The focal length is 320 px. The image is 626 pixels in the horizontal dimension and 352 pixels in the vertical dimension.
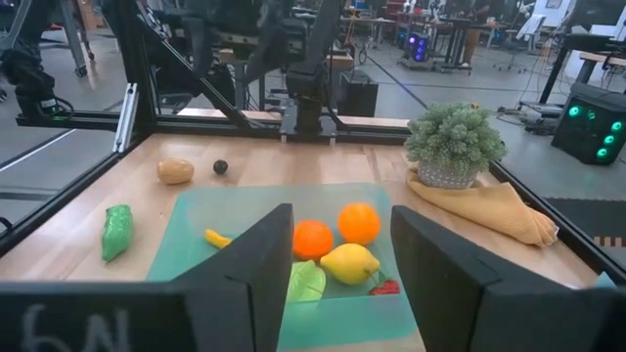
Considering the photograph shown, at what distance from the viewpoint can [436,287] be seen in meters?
0.076

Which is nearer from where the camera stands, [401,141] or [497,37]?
[401,141]

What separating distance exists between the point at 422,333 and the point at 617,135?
3.486 m

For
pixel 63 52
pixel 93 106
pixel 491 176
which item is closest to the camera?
pixel 491 176

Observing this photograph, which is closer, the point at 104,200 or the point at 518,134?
the point at 104,200

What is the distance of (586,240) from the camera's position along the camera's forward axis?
16.57 inches

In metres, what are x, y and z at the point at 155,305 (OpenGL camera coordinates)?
(-0.017, -0.014, -0.034)

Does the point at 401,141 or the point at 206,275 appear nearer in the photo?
the point at 206,275

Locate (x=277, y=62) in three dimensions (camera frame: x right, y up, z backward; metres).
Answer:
(-0.046, 0.149, -0.422)

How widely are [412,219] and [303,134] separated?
1.968 feet

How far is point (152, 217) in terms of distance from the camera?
0.441 metres

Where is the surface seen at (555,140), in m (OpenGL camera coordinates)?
(2.325, 0.317, -2.997)

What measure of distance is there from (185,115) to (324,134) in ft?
1.083

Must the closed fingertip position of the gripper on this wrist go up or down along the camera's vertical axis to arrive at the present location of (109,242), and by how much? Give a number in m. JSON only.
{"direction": "down", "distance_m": 0.061}

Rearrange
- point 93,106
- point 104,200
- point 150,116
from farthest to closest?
point 93,106 > point 150,116 > point 104,200

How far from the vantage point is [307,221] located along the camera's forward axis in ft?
1.277

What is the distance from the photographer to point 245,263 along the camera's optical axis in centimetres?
6.6

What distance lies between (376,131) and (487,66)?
18.026 feet

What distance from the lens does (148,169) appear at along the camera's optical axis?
55.9cm

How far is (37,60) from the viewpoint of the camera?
644 mm

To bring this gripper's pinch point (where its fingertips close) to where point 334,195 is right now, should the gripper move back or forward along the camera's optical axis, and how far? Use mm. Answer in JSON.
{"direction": "forward", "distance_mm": 308}

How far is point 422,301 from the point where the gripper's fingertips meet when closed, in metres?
0.035

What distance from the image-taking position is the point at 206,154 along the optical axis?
627 mm

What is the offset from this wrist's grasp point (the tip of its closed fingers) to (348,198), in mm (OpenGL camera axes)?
(38, -14, -311)

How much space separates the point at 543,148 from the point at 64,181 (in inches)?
154.14

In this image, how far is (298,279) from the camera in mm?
306

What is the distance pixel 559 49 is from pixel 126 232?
4.498m
